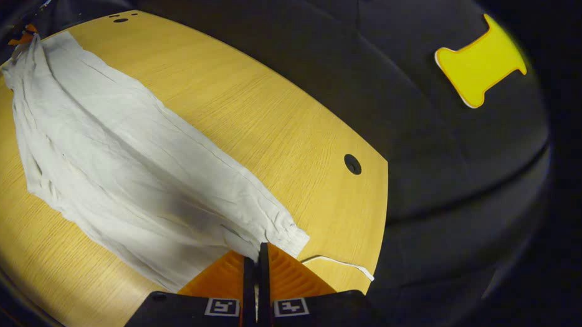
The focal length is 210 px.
- the wooden table at (239, 110) distance to camera (cm): 33
- range to the point at (308, 204) (cm): 30
- the point at (331, 20) camera distance (cm): 31
- nearer the camera, the point at (219, 281) or the point at (303, 226): point at (219, 281)
- the point at (238, 15) distance from lens (cm): 34
- sensor-to-point at (285, 62) distance (cm): 44
- the point at (335, 85) z distance from camera (cm): 45
